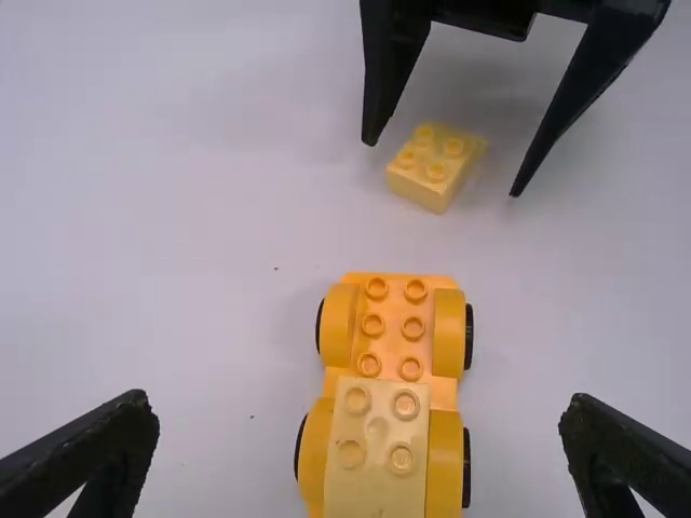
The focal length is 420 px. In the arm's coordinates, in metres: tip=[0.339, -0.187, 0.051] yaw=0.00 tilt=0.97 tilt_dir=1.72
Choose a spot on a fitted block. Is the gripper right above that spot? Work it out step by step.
Fitted block: pixel (379, 479)
Going straight down, the gripper lands at: (388, 437)
Offset right in the picture ~ -0.004 m
Offset up in the picture ~ -0.012 m
Picture right, in the arm's axes = (cos(yaw), sin(yaw)) = (cos(0.00), sin(0.00)) = (1.000, 0.000)
Picture up, in the arm's axes = (-sin(yaw), cos(yaw)) = (0.000, 1.000)
Move = offset right * picture right + offset up * picture up = -0.004 * (1.000, 0.000) + (-0.012) * (0.000, 1.000) = (-0.004, -0.012) m
Target = tip + move = (0.339, -0.187) + (-0.004, -0.012) = (0.335, -0.199) m
Distance to move = sqrt((-0.004)**2 + (-0.012)**2) = 0.013 m
Lined up (within 0.02 m)? 0.013 < 0.02, so yes
